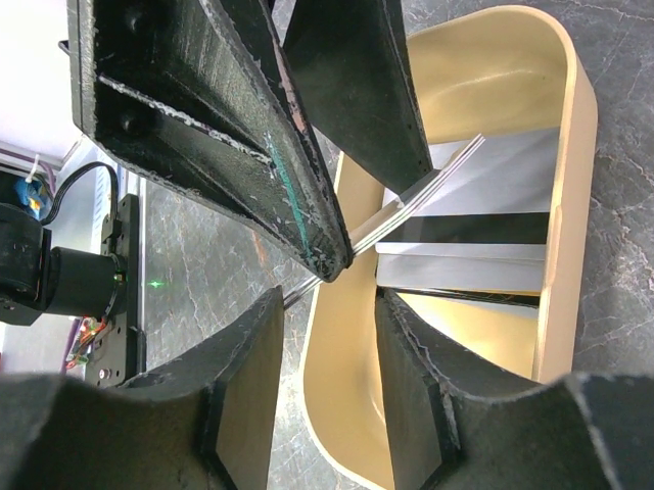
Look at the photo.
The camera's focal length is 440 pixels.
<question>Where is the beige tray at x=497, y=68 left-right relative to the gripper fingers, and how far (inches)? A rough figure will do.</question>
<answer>right by 3</answer>
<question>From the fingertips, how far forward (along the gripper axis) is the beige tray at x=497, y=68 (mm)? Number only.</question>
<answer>109</answer>
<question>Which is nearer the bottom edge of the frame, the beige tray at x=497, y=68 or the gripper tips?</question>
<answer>the gripper tips</answer>
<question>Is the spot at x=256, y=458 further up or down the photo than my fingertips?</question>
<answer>down</answer>
